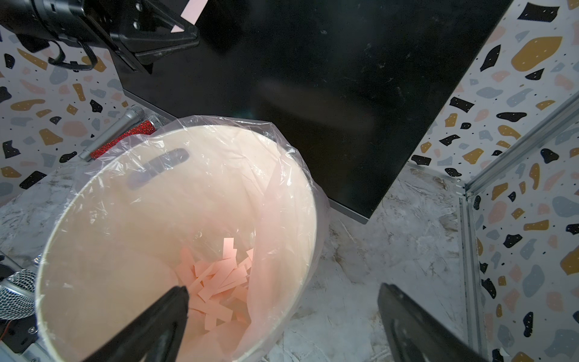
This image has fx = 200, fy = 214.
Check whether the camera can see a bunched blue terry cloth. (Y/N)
N
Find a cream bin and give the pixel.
(94,187)
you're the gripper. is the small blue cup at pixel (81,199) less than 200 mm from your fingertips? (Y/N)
This image doesn't seem to have a small blue cup in it.
